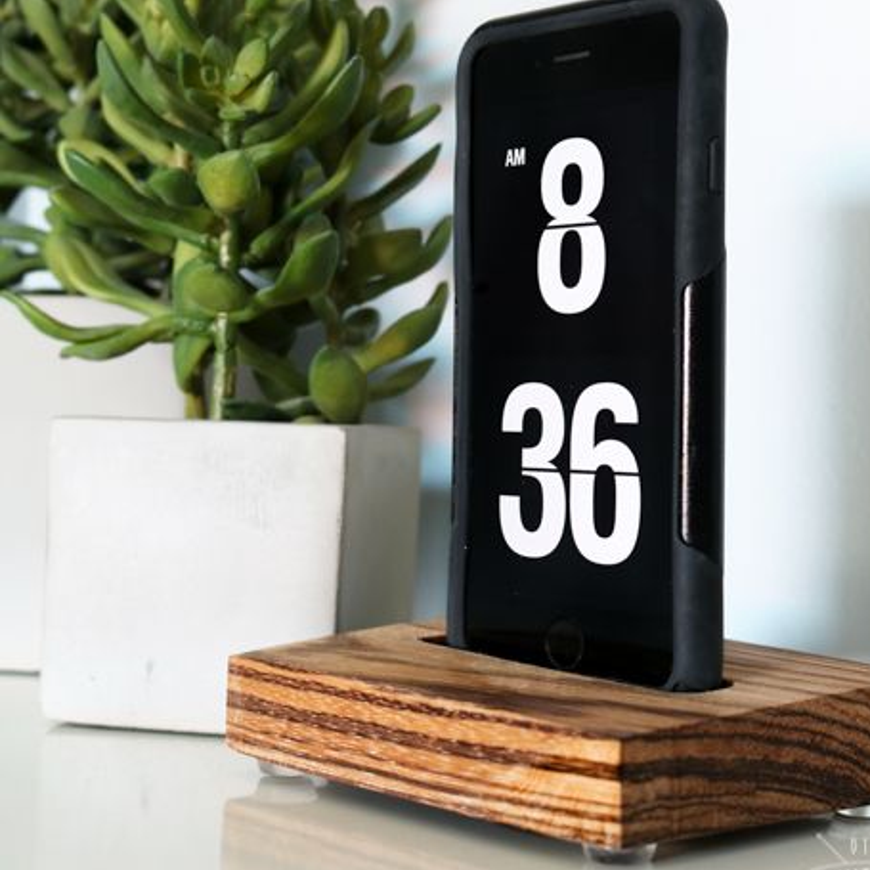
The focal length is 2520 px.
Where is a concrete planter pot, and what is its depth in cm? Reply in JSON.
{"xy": [211, 557], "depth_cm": 59.3}
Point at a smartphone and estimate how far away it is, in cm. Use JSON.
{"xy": [591, 341], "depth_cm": 52.9}
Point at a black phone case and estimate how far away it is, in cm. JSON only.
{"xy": [689, 310], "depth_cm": 50.3}
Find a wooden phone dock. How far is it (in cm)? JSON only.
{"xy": [582, 739], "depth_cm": 46.4}
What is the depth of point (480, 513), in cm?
55.2
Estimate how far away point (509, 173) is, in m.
0.55
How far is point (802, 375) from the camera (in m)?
0.64
